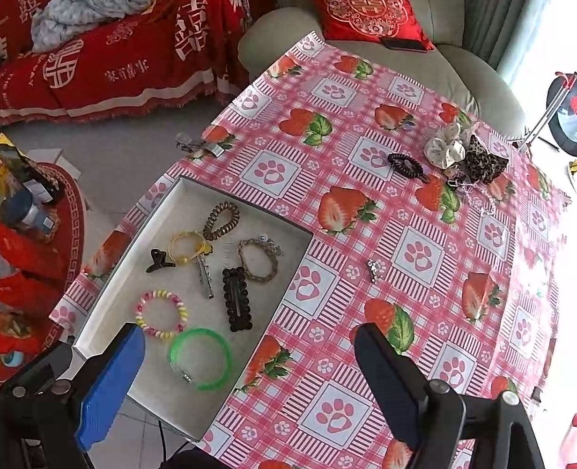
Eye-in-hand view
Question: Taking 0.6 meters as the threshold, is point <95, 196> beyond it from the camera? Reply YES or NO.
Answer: YES

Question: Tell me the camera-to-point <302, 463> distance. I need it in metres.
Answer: 0.274

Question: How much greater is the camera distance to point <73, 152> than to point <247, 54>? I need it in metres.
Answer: 0.379

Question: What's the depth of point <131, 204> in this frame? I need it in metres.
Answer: 0.999

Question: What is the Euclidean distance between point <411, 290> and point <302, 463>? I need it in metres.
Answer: 0.269

